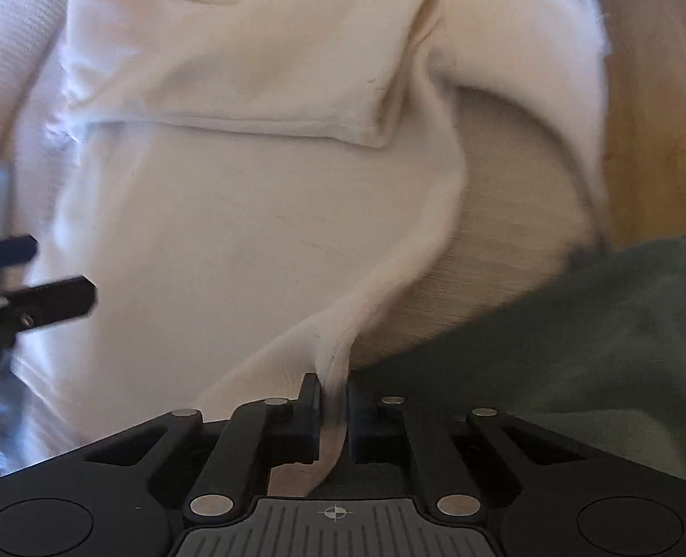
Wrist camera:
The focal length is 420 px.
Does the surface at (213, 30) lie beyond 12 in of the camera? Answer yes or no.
No

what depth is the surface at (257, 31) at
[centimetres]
21.2 cm

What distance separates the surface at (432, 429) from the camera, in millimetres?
80 mm

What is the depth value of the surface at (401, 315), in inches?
7.6 in

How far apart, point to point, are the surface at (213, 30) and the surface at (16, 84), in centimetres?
40.4 cm

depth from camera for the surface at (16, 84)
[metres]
0.391 m

